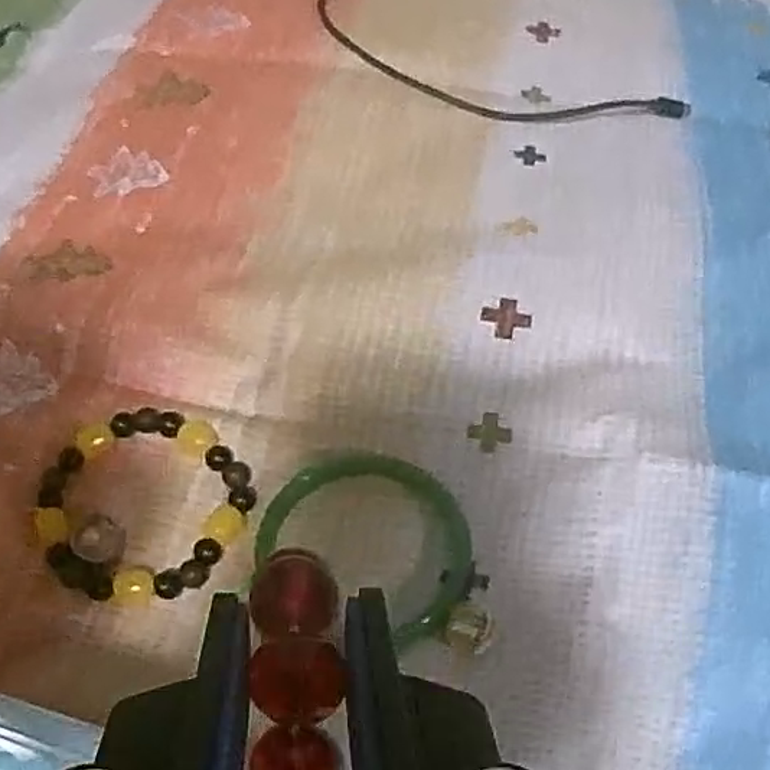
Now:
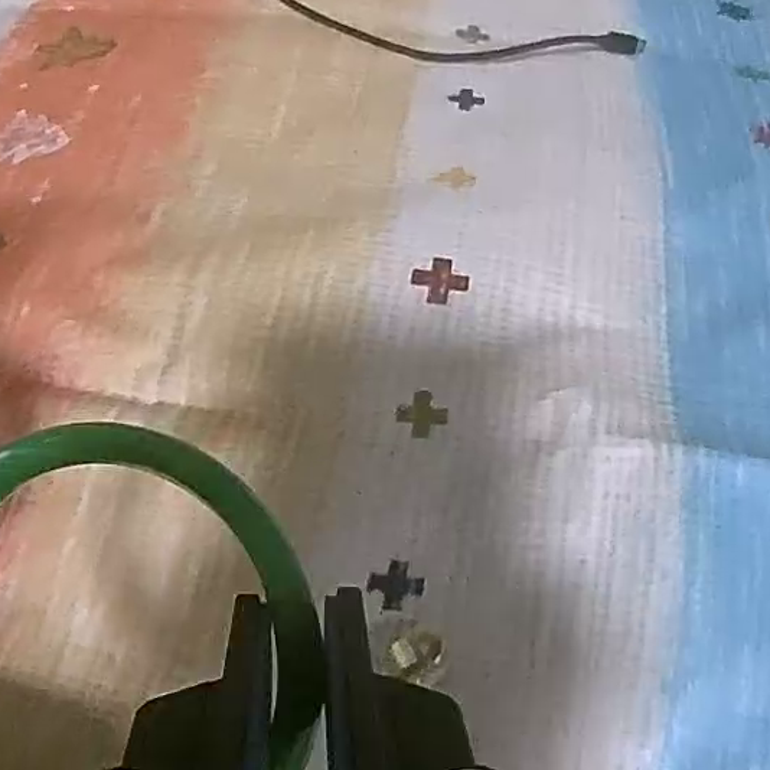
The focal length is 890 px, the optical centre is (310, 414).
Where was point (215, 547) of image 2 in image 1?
[307, 541]
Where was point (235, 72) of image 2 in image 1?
[322, 121]
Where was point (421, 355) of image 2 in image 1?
[489, 380]
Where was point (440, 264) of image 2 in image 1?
[506, 303]
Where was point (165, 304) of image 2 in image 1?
[262, 328]
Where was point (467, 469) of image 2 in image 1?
[527, 479]
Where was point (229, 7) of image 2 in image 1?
[315, 60]
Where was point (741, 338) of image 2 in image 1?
[767, 372]
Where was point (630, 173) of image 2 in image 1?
[674, 227]
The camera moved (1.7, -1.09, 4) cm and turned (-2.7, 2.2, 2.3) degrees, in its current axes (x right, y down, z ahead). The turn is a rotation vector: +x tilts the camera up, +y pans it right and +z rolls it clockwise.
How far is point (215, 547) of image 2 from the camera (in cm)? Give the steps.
Same point in image 1: (307, 541)
Lens distortion: small
With the camera's turn undone = (307, 541) rotated by (2.7, -2.2, -2.3) degrees = (277, 499)
Disparity in x = 277 - 215 = 62 px
Pixels from centre = 277 - 310 = -33 px
Depth = (focal length * move right - pixels from centre * move ahead) / disparity = (890 * 1.7 - (-33) * 4) / 62 = (1513 - (-132)) / 62 = 1645 / 62 = 26.5 cm
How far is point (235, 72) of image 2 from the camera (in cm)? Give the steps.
Same point in image 1: (322, 121)
Lens distortion: too large to triangulate
Depth by eye ~ 38.6 cm
